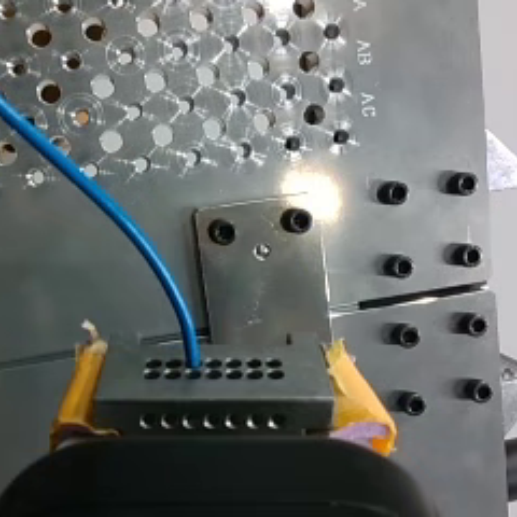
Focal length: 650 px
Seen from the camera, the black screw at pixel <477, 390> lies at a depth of 281 mm.
